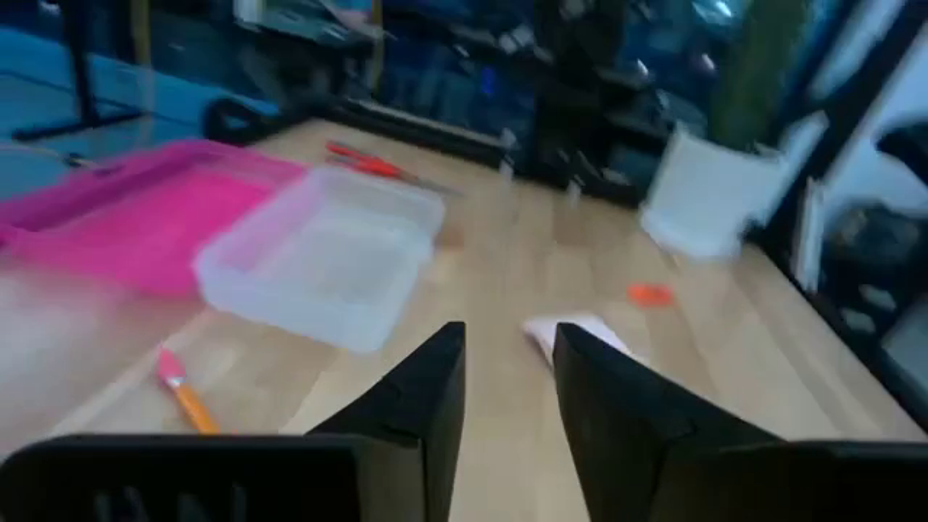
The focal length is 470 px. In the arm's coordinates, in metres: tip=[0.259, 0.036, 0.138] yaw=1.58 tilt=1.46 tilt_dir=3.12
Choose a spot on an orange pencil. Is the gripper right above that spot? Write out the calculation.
Orange pencil: at (171, 374)
Spot straight below the gripper: below the picture
Offset right in the picture ≈ -0.142 m
Offset up in the picture ≈ 0.120 m
Picture right, in the arm's axes = (cos(yaw), sin(yaw)) = (cos(1.58), sin(1.58)) = (-0.009, 1.000)
Picture up, in the arm's axes = (-sin(yaw), cos(yaw)) = (-1.000, -0.009)
Move = offset right × picture right + offset up × picture up = -0.142 × (-0.009, 1.000) + 0.120 × (-1.000, -0.009) = (-0.119, -0.143) m
Target = tip + move = (0.259, 0.036) + (-0.119, -0.143) = (0.140, -0.107) m
Length of the move = √((-0.119)² + (-0.143)²) = 0.186 m
Lined up (within 0.02 m)? 0.186 ≥ 0.02, so no
